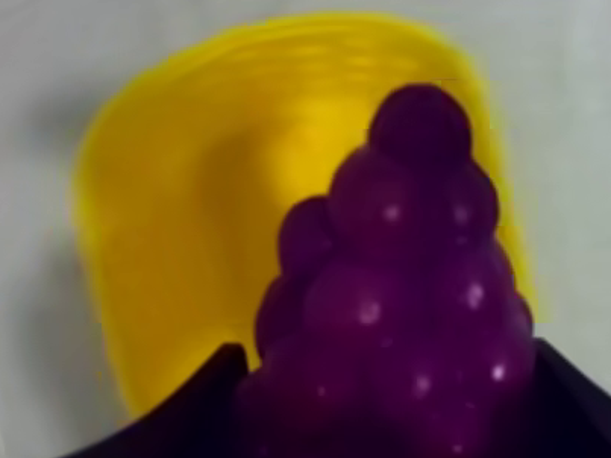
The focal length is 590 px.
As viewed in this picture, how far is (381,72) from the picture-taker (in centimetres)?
29.5

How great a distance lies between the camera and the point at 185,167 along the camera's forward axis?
0.345 m

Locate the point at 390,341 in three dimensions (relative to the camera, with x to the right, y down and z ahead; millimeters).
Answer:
(14, 19, 99)

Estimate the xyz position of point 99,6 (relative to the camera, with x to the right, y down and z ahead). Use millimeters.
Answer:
(-151, -157, 381)

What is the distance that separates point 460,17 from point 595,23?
0.286 feet

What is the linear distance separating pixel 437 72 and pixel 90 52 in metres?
0.256

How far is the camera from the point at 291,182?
0.356 metres

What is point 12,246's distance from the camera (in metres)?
0.403

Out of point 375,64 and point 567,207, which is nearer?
point 375,64

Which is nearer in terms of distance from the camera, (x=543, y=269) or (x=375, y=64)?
(x=375, y=64)

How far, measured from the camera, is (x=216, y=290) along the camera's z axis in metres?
0.358

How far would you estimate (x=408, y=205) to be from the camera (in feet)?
0.338

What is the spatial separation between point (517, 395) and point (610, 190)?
0.887ft

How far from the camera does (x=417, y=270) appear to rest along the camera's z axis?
0.337ft

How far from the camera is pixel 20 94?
39.6 centimetres

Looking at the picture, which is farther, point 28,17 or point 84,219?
point 28,17

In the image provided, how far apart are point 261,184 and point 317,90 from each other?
67 mm
